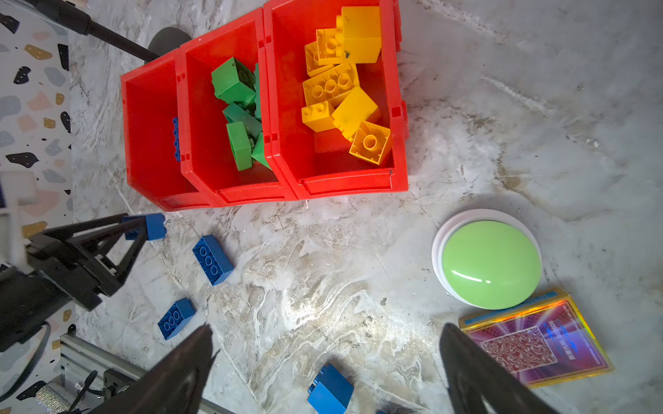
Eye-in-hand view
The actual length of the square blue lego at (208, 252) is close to 7.0 cm.
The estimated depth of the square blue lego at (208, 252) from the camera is 34.5 cm.
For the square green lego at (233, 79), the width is 5.2 cm.
